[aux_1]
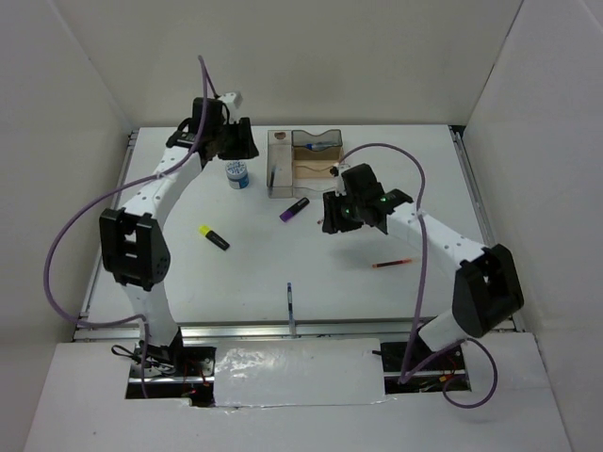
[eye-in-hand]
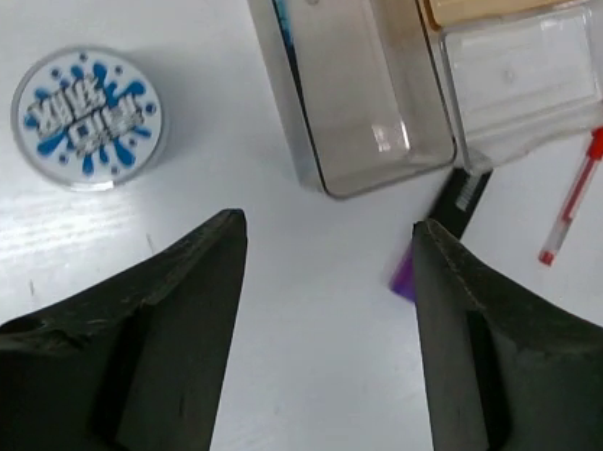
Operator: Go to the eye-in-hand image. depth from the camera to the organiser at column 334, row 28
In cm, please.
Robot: About 35.0 centimeters
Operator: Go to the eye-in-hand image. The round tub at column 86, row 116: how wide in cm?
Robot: About 6.0 centimeters
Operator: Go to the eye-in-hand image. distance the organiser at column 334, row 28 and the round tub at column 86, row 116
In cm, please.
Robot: About 16.1 centimeters
